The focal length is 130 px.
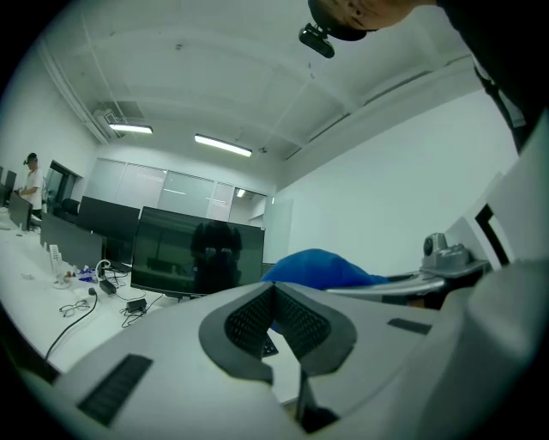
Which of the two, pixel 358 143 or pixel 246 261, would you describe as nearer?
pixel 246 261

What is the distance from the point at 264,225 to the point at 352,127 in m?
2.86

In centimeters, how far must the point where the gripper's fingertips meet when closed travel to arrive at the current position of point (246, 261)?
55.1

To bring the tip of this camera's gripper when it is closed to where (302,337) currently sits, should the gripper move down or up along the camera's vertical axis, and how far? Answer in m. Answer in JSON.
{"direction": "down", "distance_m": 0.026}

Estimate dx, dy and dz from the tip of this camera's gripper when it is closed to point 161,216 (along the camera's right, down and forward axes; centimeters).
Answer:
(-51.1, -6.7, 36.4)

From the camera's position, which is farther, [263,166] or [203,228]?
[263,166]

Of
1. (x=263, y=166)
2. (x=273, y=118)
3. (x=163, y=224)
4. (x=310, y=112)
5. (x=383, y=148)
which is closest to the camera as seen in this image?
(x=163, y=224)

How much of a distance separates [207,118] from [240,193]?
2.02m

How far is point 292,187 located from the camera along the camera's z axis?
2.88 metres

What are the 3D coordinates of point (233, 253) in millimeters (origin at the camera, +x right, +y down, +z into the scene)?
(-194, 164, 597)

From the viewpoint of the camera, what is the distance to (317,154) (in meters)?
2.42

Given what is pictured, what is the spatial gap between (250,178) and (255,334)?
3.45 meters

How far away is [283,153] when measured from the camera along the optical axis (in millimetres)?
3592

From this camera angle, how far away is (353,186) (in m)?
1.47

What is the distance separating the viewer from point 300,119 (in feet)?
7.57

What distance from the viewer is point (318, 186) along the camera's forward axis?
82.03 inches

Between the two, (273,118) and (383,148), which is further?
(273,118)

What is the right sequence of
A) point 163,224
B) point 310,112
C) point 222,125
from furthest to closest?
point 222,125 > point 310,112 > point 163,224

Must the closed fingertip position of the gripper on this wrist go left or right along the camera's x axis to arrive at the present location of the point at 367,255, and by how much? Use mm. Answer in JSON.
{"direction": "right", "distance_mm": 956}

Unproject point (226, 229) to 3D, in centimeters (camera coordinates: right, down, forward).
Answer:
(-23.2, 5.2, 60.4)

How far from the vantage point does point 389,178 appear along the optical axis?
41.58 inches

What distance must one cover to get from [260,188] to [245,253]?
9.556 feet

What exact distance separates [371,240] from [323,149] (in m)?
1.95

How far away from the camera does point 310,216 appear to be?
6.895 feet

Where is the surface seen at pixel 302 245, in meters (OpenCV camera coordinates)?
(0.479, 0.440, 2.120)

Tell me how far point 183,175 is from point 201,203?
81.0cm

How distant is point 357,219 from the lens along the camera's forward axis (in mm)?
1342
